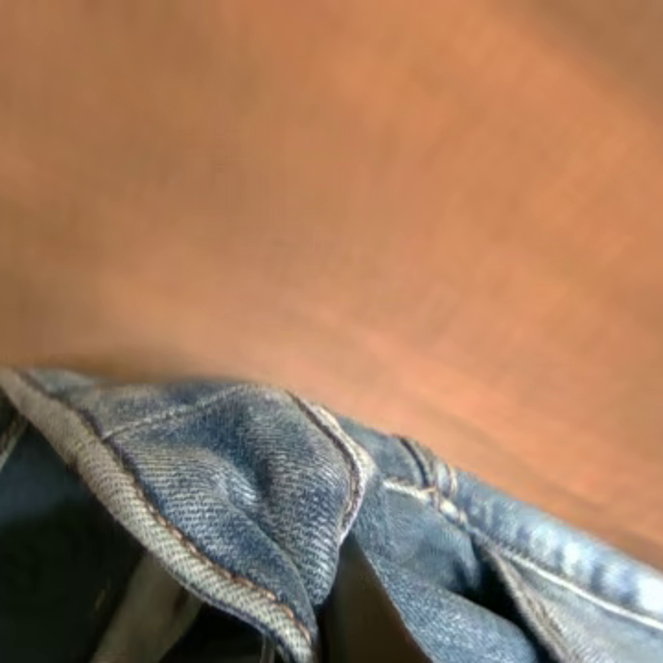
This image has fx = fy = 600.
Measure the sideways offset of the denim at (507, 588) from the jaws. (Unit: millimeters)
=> For the denim at (507, 588): 56 millimeters to the right.
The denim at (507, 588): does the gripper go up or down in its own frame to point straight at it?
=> In the end effector's frame, pointing straight at the denim at (507, 588) requires the gripper to move down.
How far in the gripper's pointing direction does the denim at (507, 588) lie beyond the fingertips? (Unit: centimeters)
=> Close to 4.4 centimeters.
